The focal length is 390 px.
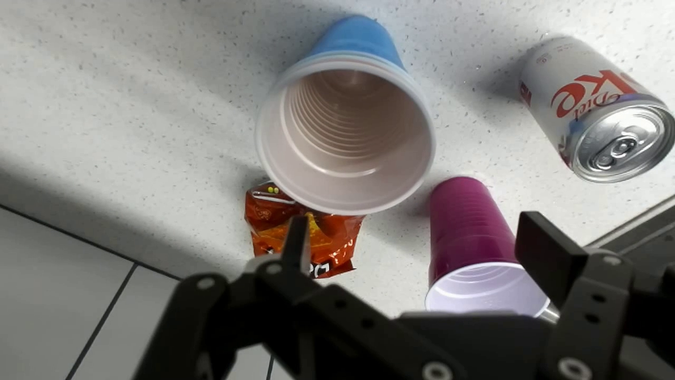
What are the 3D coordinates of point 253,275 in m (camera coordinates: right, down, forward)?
(-0.026, 0.025, 0.116)

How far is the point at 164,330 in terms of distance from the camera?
0.299 ft

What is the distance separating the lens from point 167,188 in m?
0.396

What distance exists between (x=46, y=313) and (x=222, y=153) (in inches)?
9.65

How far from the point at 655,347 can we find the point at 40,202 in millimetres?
526

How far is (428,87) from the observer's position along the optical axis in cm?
30.7

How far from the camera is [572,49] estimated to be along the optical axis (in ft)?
0.848

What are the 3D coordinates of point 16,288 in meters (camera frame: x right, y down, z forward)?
(-0.325, 0.099, 0.389)

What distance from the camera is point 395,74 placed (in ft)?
0.569

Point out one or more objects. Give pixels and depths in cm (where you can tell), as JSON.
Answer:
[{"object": "red chip bag", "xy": [317, 237]}, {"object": "magenta cup", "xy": [463, 226], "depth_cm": 30.5}]

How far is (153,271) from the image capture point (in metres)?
0.483

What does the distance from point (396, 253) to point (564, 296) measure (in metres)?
0.306

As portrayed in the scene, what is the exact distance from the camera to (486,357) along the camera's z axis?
3.26 inches

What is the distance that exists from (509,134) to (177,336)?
312 mm

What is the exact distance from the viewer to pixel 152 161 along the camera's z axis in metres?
0.376

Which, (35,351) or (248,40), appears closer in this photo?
(248,40)

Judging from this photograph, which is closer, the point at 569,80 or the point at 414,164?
the point at 414,164

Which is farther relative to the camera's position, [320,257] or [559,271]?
[320,257]
